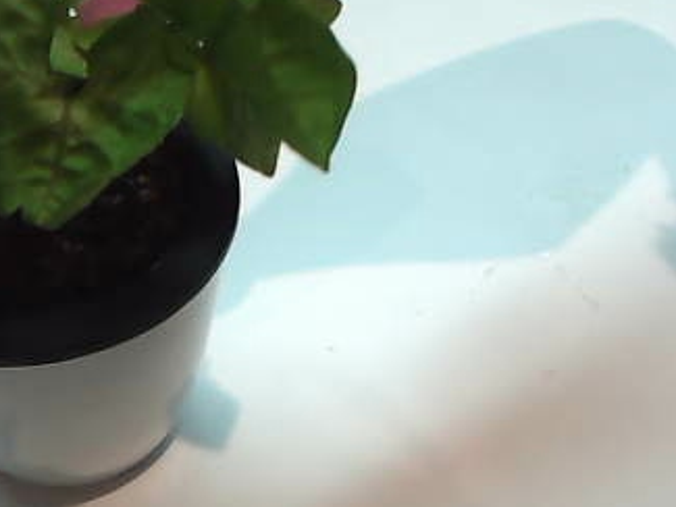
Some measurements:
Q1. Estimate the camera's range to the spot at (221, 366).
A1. The depth is 16.3in.

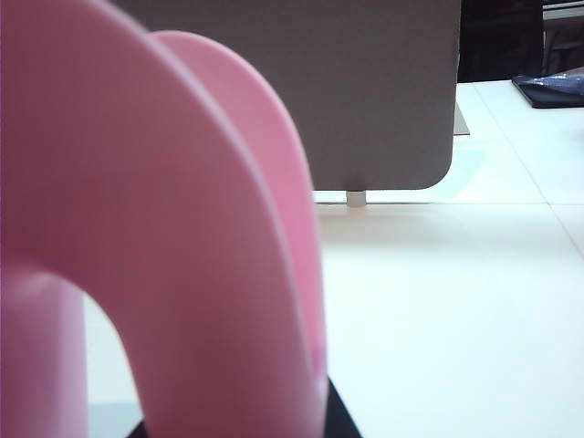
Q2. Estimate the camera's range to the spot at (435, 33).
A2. The depth is 15.1in.

